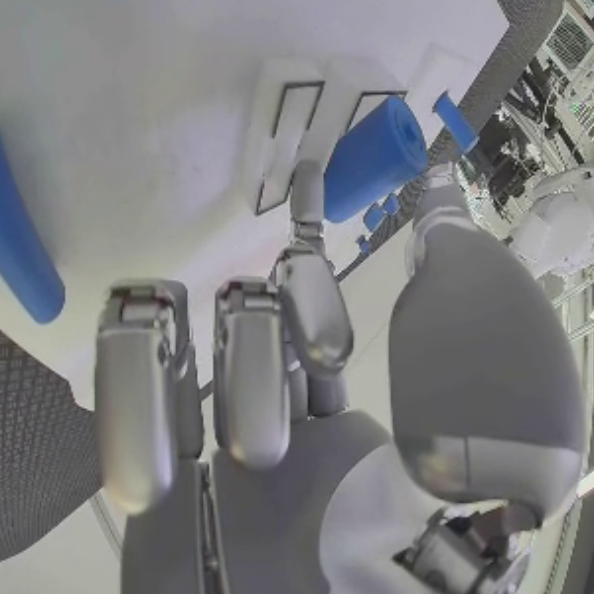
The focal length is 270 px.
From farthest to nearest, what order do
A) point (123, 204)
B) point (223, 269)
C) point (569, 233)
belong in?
point (569, 233), point (223, 269), point (123, 204)

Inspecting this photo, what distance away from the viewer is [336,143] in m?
0.109

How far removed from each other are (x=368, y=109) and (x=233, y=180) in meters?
0.062

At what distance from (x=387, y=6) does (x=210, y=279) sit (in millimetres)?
148

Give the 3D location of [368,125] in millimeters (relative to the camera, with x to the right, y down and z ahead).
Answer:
(28, -57, 98)

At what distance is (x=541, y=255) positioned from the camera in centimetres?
23.2

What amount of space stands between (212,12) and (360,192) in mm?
84

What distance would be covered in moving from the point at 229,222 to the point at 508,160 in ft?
5.827

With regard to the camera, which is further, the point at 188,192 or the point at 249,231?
the point at 249,231

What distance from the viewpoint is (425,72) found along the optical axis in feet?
0.444

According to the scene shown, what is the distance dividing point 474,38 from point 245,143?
201 millimetres

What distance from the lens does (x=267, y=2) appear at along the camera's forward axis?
0.058 m

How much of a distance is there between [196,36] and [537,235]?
36.4cm

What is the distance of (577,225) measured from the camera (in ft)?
0.645

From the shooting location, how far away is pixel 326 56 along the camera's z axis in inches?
3.41

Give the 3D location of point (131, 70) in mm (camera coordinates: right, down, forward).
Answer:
(-44, -43, 52)

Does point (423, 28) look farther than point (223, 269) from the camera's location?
No

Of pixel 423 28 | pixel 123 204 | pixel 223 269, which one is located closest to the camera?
pixel 123 204

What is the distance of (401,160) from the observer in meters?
0.096

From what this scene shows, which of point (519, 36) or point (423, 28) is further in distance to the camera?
point (519, 36)

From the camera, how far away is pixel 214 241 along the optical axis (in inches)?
5.28

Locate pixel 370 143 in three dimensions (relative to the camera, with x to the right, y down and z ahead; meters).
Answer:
(0.029, -0.050, 0.098)

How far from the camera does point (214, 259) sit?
147 mm
